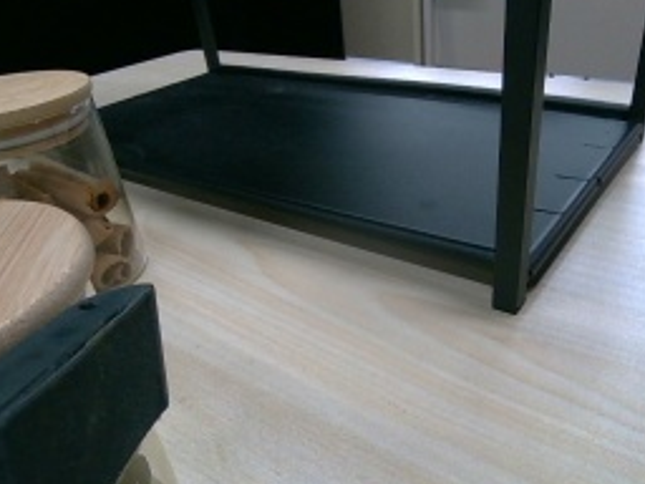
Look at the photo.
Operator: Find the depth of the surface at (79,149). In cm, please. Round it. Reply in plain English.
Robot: Along the camera's viewing axis, the surface at (79,149) is 15 centimeters out.
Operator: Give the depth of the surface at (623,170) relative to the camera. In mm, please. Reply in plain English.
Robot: Measured from the camera, the surface at (623,170) is 208 millimeters away.
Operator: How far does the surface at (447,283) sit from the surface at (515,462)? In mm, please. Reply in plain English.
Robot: In the real scene, the surface at (515,462) and the surface at (447,283) are separated by 61 millimeters, point to point.
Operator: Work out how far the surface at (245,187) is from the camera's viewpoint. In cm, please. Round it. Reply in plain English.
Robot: The z-distance from the camera to the surface at (245,187) is 21 centimeters.
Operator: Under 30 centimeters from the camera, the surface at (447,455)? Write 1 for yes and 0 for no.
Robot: 1
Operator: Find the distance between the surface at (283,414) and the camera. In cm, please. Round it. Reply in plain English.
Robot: The distance from the camera to the surface at (283,414) is 12 centimeters.
